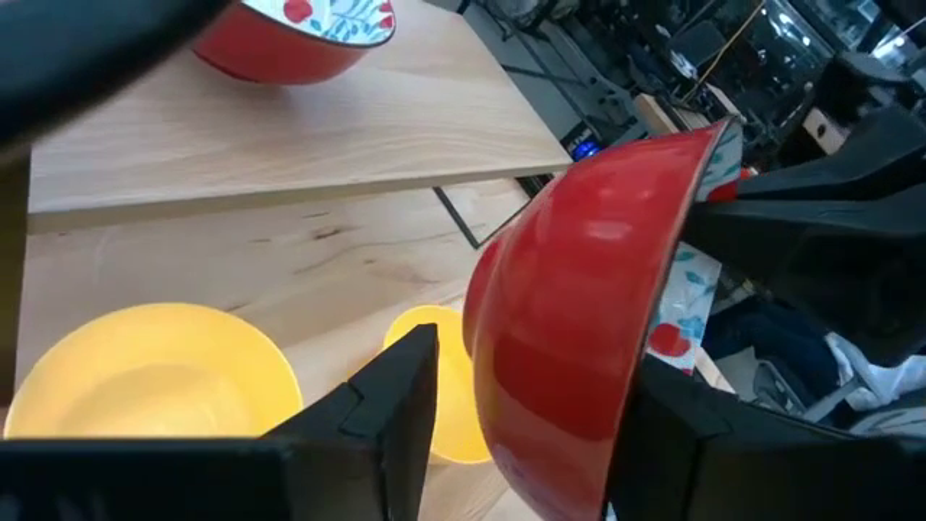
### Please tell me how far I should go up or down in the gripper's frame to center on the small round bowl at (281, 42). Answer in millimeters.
75 mm up.

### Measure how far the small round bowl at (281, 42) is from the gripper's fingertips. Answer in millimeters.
155 mm.

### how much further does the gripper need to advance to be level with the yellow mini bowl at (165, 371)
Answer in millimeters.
126 mm.

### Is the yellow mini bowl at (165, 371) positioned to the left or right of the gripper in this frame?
Left.

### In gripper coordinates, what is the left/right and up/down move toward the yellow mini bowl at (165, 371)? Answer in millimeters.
178 mm left / 89 mm down.

